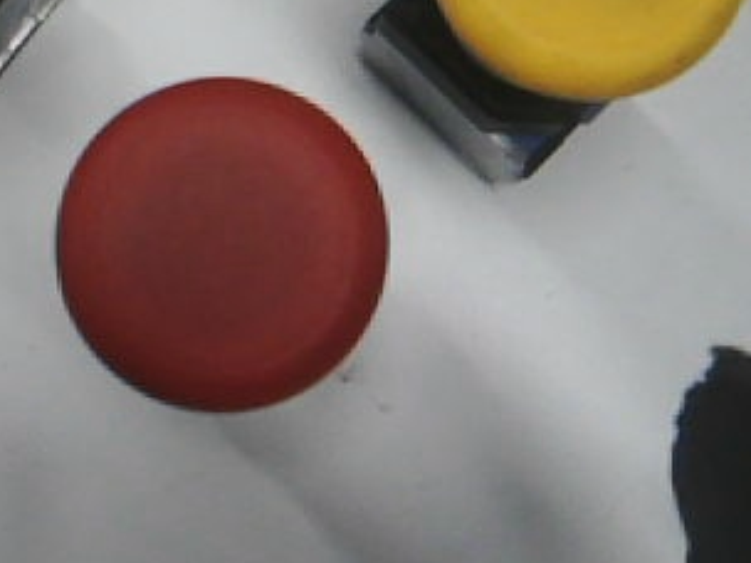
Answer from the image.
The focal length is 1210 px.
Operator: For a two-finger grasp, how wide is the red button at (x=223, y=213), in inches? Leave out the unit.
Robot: 1.5
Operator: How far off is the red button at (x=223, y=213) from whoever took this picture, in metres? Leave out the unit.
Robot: 0.137
